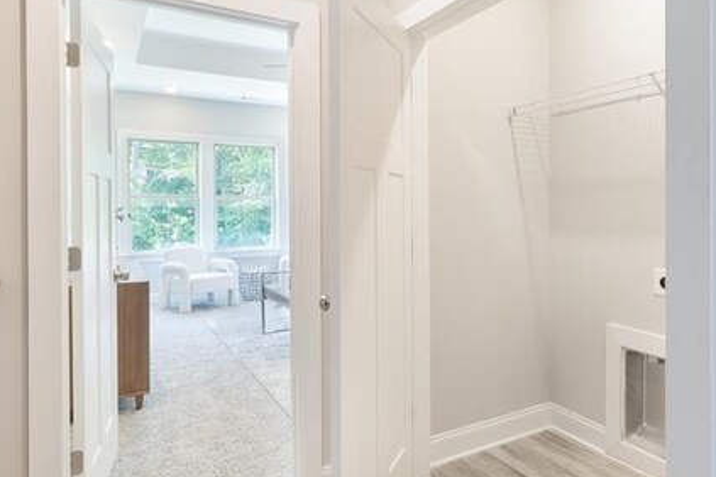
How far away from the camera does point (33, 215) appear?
175 cm

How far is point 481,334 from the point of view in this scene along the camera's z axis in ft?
8.10

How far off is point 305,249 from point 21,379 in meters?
1.02

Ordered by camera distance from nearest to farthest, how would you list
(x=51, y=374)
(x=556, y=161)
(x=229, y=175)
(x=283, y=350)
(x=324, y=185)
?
1. (x=51, y=374)
2. (x=324, y=185)
3. (x=556, y=161)
4. (x=283, y=350)
5. (x=229, y=175)

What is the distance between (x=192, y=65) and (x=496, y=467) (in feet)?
14.6

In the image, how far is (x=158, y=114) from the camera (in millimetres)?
6782

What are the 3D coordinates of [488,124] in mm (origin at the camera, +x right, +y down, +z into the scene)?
(679, -592, 2442)

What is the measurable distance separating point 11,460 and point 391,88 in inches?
71.3

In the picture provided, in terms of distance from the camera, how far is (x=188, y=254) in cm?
687

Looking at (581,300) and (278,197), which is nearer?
(581,300)

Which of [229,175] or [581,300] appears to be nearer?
[581,300]

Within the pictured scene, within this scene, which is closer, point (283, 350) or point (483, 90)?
point (483, 90)

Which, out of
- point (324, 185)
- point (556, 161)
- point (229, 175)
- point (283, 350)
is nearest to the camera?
point (324, 185)

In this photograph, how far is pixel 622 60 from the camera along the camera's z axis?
2181 mm

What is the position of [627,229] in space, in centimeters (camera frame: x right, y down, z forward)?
(129, -4, 222)

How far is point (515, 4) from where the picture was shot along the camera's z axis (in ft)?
8.08

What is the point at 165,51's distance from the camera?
484cm

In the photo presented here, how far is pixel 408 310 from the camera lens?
2.10 m

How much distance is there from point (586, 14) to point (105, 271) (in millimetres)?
2652

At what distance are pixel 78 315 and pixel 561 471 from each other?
214 cm

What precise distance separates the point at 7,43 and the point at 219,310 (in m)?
5.12

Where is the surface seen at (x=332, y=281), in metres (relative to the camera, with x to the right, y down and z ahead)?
(-0.07, 0.12, 1.45)

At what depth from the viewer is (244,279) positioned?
283 inches
